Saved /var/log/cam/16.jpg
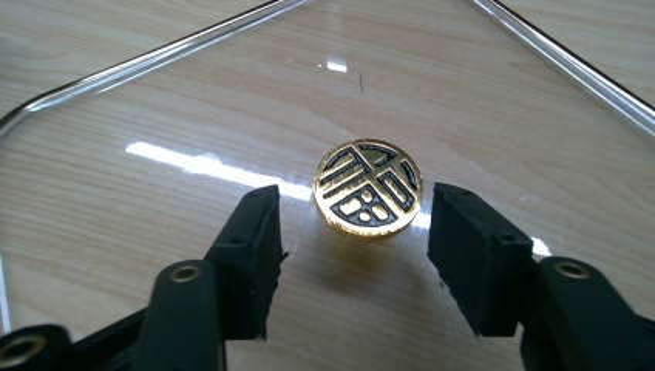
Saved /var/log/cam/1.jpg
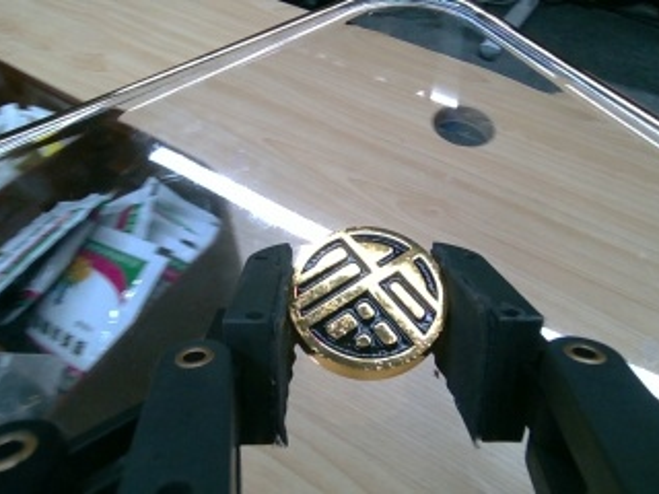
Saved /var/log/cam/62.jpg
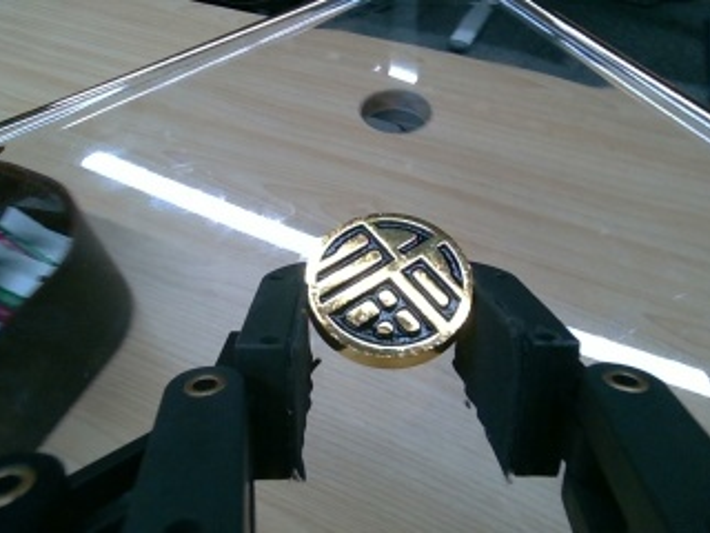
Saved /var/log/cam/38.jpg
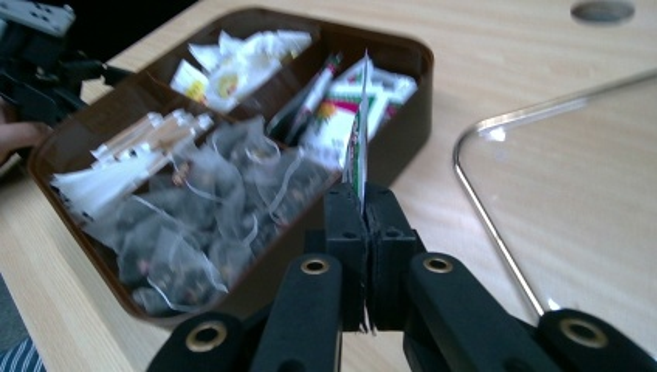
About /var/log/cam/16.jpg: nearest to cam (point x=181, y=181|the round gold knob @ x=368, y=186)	round gold knob @ x=368, y=186
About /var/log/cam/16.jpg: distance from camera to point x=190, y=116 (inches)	6
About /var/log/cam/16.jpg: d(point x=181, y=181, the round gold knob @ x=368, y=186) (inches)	3
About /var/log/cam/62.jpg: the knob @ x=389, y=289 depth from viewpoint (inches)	4
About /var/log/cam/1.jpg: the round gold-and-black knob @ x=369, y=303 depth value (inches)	4
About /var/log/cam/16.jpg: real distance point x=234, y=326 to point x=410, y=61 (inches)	6
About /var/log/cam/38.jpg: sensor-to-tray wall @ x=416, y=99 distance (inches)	9
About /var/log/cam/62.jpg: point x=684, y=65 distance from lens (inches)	57
